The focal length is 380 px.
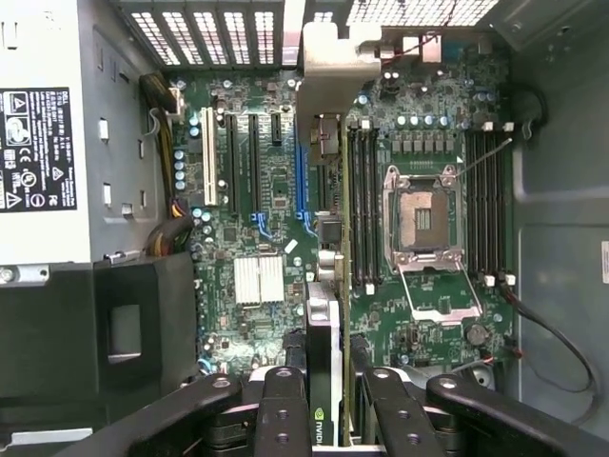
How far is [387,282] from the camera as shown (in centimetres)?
35.8

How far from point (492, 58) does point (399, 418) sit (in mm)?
383

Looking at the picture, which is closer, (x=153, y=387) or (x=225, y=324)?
(x=153, y=387)

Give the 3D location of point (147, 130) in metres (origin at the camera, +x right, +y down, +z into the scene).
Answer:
(-0.124, -0.081, 0.297)

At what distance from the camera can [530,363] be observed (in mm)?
349

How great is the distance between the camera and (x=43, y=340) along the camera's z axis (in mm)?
197

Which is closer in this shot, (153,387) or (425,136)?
(153,387)

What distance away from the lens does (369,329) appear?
359mm

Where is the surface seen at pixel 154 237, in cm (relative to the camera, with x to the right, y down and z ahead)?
(-11.0, 0.3, 27.6)

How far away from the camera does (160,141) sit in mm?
323

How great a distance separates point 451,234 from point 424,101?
0.130 meters

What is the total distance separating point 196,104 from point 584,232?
1.112 ft

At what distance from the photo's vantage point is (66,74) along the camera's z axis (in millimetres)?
195

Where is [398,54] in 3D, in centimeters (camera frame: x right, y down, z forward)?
(7.9, -15.0, 31.2)

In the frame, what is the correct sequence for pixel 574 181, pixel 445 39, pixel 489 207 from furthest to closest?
pixel 489 207 → pixel 445 39 → pixel 574 181

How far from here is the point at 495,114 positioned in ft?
1.166

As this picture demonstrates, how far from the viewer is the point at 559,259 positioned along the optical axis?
310 millimetres

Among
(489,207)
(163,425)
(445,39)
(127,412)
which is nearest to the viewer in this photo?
(163,425)

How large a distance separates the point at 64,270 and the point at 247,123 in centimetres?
20.5

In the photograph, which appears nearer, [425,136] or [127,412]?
[127,412]

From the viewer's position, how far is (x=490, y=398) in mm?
92

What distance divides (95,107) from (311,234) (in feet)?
0.660

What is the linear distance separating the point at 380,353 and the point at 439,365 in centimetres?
6.1
